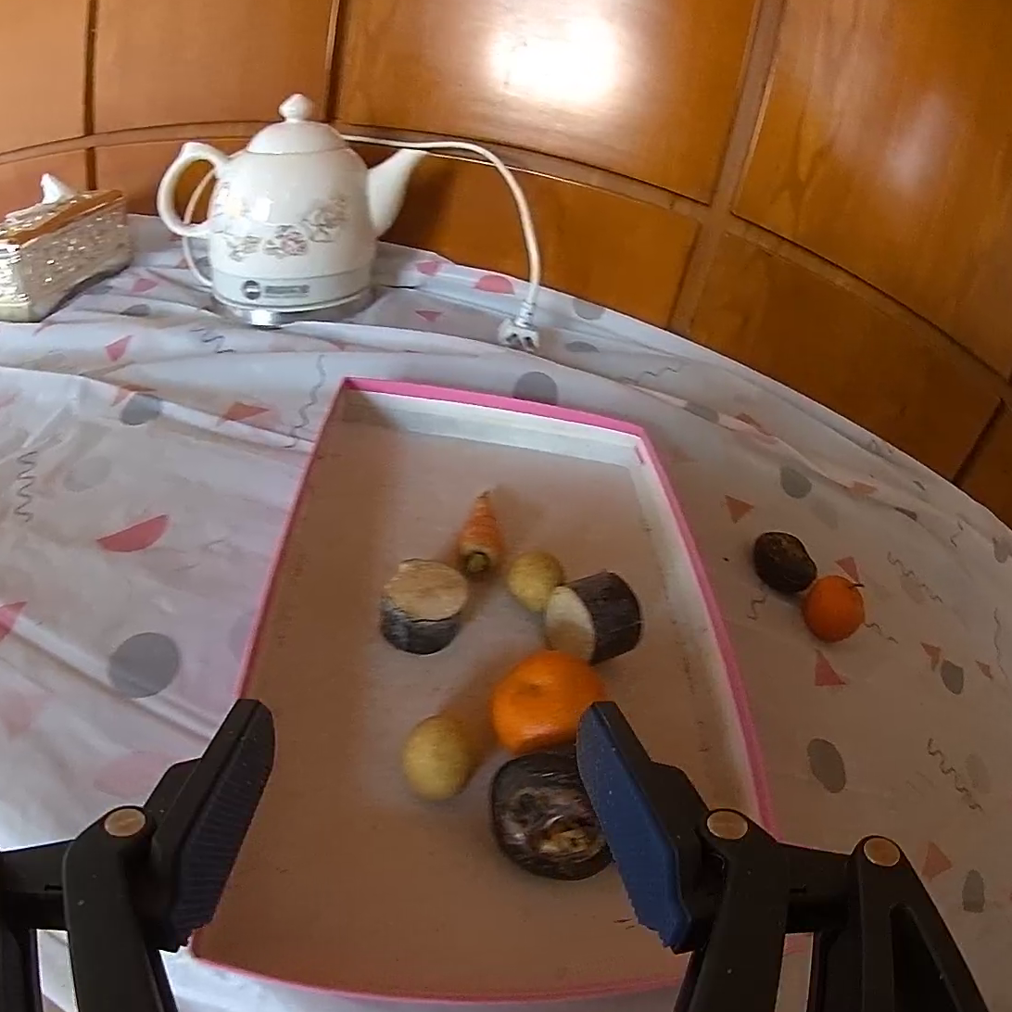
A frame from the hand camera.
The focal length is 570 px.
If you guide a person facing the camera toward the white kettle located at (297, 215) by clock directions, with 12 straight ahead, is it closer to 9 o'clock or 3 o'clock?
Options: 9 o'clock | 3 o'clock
3 o'clock
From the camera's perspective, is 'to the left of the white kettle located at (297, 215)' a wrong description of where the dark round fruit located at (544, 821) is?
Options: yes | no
yes
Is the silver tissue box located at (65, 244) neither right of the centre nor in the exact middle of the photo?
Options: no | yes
yes
